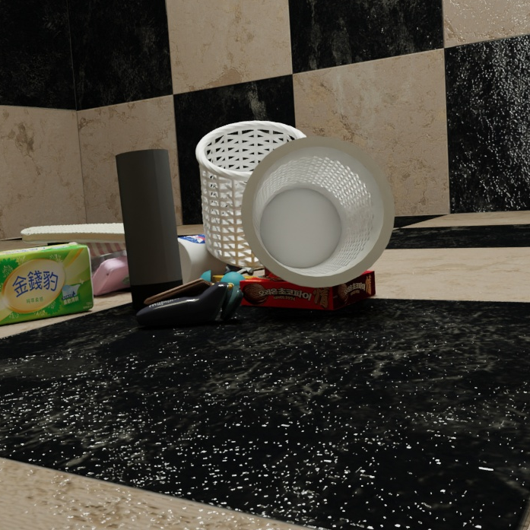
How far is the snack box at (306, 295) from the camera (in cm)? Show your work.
Edges: (243, 296), (375, 289)
True size ≈ 19.6 cm
Apparent size = √((375 - 243)² + (296 - 289)²) = 132 px
Focal length ≈ 700 px
Depth = focal length · true size / apparent size = 700 · 19.6 / 132 = 103.9 cm
